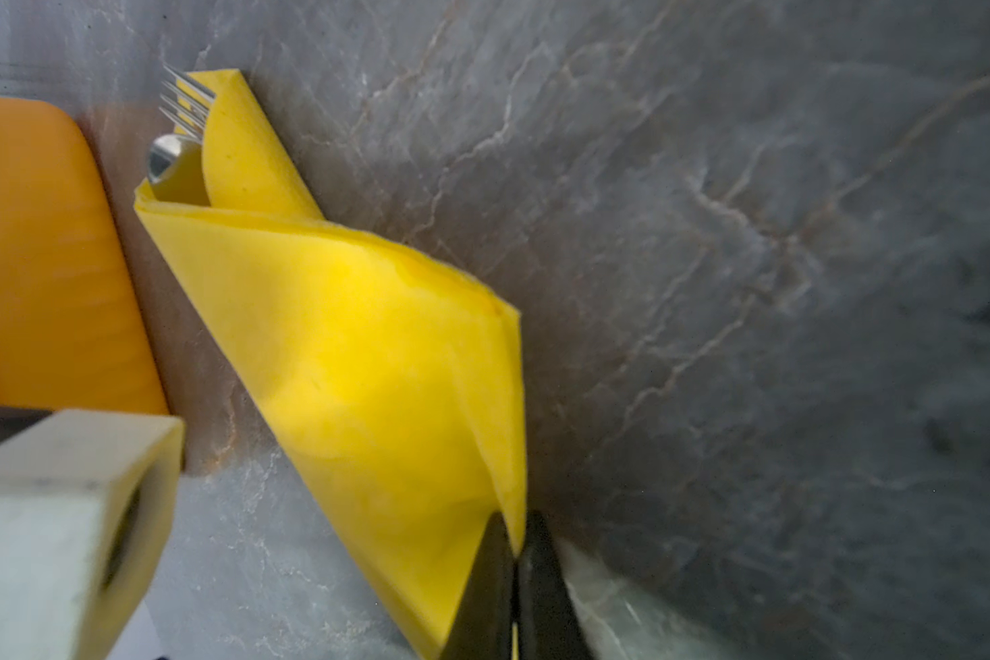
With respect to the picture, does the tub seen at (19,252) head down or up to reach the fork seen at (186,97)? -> Up
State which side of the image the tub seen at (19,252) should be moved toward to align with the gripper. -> Right
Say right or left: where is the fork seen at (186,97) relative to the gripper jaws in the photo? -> Left
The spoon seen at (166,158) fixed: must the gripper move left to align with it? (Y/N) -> Y
